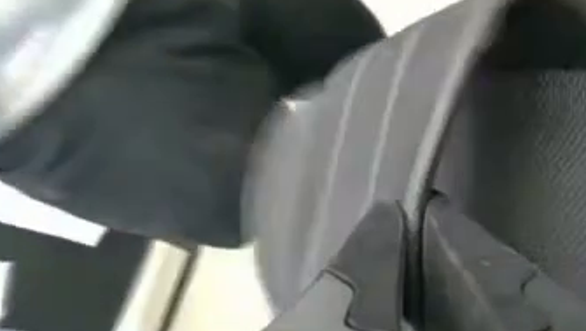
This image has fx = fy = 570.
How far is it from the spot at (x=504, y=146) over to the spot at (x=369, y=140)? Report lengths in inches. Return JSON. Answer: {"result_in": 2.0}
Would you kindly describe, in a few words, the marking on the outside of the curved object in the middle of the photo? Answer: Pale, roughly parallel lines
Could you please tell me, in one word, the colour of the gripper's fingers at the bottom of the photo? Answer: Grey
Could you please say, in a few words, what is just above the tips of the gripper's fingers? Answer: The edge of a grey, curved object
